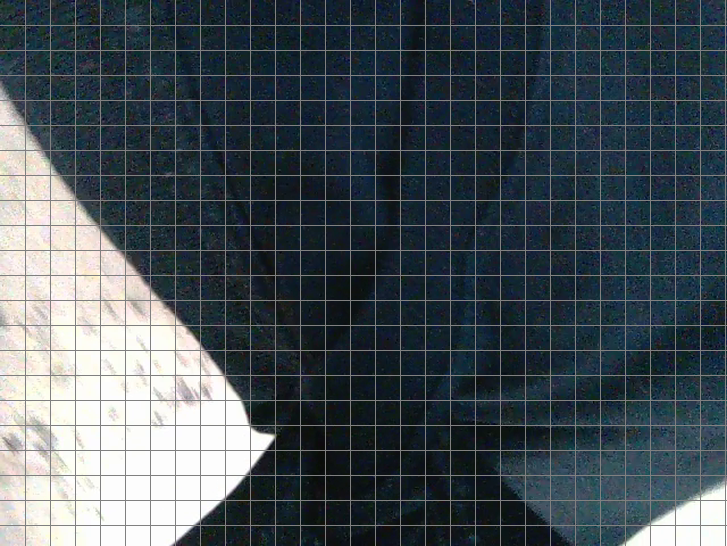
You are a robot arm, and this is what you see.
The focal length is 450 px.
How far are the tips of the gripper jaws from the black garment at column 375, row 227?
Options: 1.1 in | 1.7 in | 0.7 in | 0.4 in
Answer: 1.7 in
